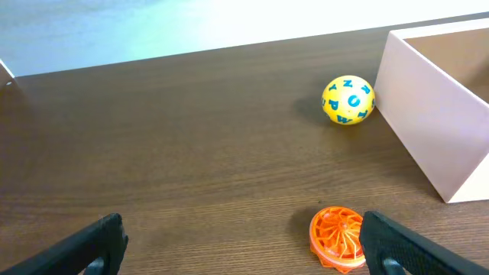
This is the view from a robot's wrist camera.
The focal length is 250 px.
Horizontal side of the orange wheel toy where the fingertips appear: left
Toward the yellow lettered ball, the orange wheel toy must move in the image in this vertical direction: up.
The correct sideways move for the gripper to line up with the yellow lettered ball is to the right.
